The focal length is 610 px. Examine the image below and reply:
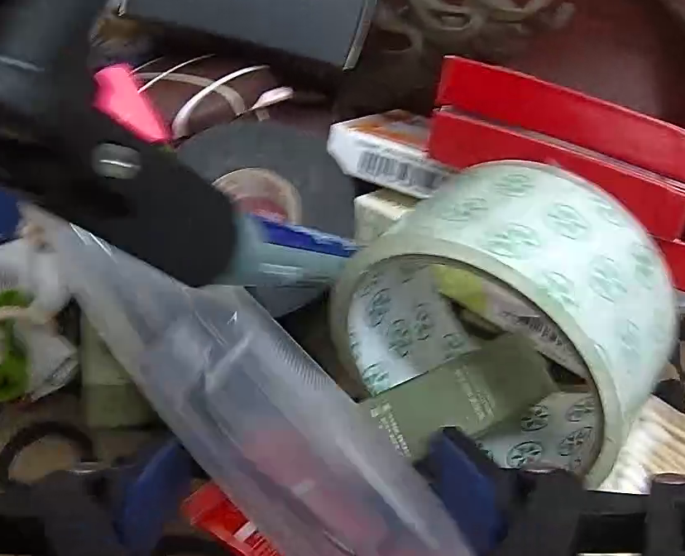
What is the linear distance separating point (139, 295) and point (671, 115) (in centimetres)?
30.1

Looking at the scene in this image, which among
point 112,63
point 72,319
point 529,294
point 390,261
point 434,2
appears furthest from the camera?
point 112,63

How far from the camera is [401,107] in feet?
0.97

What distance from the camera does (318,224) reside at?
8.73 inches

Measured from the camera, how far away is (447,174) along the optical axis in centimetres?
24.6

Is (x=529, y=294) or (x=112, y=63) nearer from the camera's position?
(x=529, y=294)

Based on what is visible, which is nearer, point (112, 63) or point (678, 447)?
point (678, 447)

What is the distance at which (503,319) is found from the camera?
20.9 centimetres

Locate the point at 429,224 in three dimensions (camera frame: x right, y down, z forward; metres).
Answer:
(0.021, -0.013, 0.150)

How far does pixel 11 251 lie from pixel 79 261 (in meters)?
0.04

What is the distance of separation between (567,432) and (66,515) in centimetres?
14.5

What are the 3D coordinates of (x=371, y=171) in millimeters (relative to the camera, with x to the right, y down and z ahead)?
(12, -44, 255)

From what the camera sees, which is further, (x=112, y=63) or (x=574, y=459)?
(x=112, y=63)

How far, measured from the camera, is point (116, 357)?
15.9cm

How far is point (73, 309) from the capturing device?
0.18 m

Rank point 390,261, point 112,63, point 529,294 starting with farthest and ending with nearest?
point 112,63, point 390,261, point 529,294

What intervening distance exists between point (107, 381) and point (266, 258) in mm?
61

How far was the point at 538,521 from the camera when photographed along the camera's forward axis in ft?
0.25

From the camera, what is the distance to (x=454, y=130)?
224 mm

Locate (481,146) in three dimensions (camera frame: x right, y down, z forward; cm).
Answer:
(5.2, -4.9, 22.3)

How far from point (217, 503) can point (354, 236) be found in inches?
4.13

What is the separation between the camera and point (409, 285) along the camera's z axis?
0.20 meters

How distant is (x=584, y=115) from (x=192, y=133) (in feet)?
0.50
